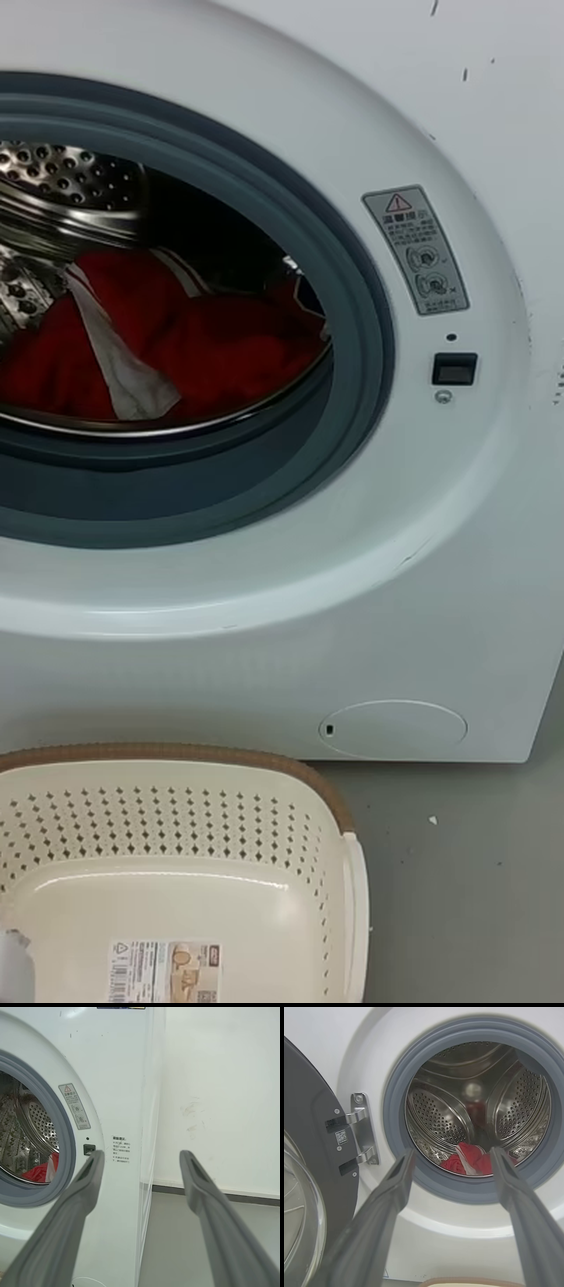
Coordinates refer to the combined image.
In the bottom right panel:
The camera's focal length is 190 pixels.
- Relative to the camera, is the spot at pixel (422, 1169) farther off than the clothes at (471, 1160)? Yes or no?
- no
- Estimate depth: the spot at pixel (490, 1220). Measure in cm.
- ~41.2 cm
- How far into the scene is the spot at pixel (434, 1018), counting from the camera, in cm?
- ~26.9 cm
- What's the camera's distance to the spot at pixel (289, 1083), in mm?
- ~250 mm
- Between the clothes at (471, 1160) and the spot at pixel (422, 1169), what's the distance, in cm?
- ~25.1 cm
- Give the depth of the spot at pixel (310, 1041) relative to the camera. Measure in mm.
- ~310 mm
